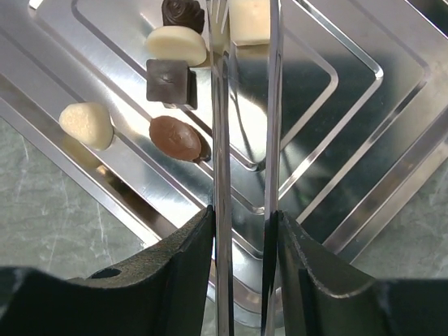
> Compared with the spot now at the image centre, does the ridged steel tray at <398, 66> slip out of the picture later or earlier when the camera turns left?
earlier
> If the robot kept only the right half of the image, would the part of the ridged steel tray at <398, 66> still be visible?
yes
